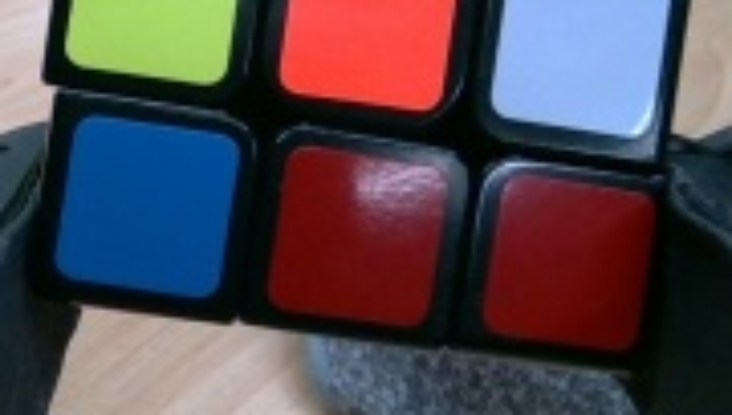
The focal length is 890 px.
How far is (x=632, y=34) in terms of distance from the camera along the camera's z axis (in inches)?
3.63

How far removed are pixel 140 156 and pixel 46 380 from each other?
27mm

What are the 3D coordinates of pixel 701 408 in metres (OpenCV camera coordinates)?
(0.030, 0.019, 0.087)

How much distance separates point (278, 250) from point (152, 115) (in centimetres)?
1.8

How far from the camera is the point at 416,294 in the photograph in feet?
0.296

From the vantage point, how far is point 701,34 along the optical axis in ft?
1.378

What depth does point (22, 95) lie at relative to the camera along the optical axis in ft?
1.013

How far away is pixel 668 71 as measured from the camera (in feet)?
0.305

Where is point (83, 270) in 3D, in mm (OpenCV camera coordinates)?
(-28, 6, 86)

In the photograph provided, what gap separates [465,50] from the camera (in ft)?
0.297

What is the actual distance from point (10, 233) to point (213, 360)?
0.496 feet

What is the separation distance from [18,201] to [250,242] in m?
0.024

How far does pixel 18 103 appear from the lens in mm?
304

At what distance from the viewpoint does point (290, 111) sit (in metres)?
0.089

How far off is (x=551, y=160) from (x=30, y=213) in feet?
0.173

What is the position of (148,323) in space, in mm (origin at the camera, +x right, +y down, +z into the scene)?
(-58, 31, 232)

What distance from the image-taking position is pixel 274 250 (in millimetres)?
88

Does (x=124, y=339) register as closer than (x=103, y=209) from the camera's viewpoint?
No

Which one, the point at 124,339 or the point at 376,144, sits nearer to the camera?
the point at 376,144

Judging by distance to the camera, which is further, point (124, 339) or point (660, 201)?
point (124, 339)

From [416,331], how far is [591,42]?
0.111 feet
